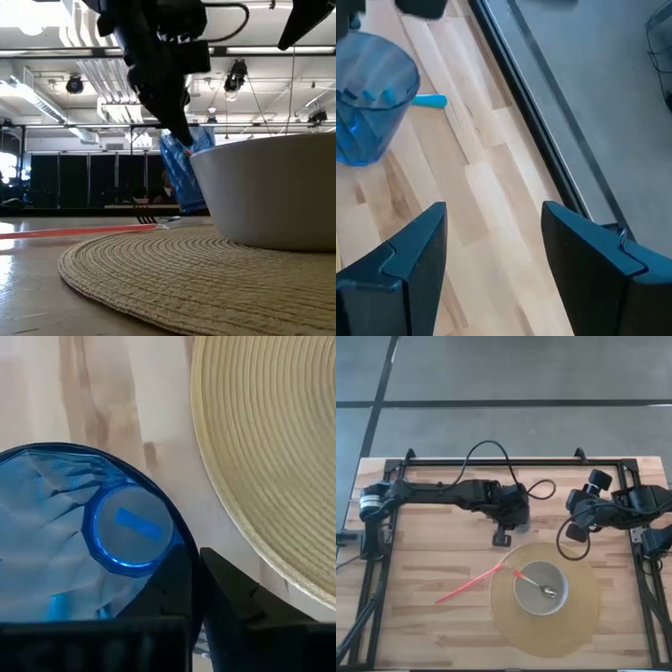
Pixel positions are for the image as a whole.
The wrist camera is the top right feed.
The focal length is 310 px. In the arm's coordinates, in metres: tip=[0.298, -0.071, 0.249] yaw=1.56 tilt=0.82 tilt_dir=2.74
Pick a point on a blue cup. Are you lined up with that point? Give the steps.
Blue cup: pixel (362, 98)
Where the gripper would land, going straight down: (391, 265)
Gap right in the image ~ -0.056 m
Gap up in the image ~ 0.130 m
Image right, in the arm's axes = (cos(yaw), sin(yaw)) = (cos(1.56), sin(1.56)) = (0.011, 1.000)
Image up, in the arm's axes = (-sin(yaw), cos(yaw)) = (-1.000, 0.011)
Move = gap right * image right + gap up * image up = -0.056 * (0.011, 1.000) + 0.130 * (-1.000, 0.011) = (-0.131, -0.055) m
Target = tip + move = (0.298, -0.071) + (-0.131, -0.055) = (0.167, -0.126) m
Length of the move = sqrt((-0.131)**2 + (-0.055)**2) = 0.142 m
Lined up (within 0.02 m)? 0.142 >= 0.02, so no
